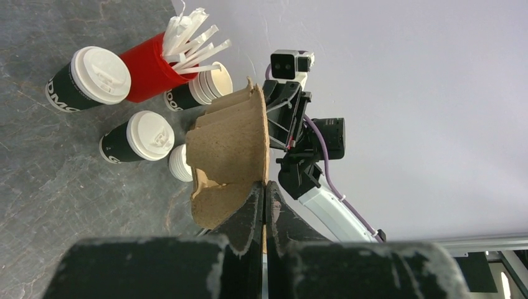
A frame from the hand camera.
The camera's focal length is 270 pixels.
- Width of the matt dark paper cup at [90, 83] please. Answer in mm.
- It measures about 87 mm.
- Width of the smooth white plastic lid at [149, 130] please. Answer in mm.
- It measures about 87 mm.
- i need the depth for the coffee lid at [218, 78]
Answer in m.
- The coffee lid at [218, 78] sits about 0.622 m away.
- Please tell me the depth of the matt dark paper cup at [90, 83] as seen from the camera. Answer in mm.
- Estimated at 391 mm.
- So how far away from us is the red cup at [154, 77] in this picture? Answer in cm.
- Around 52.2 cm.
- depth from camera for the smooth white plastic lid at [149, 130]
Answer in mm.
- 467 mm, roughly.
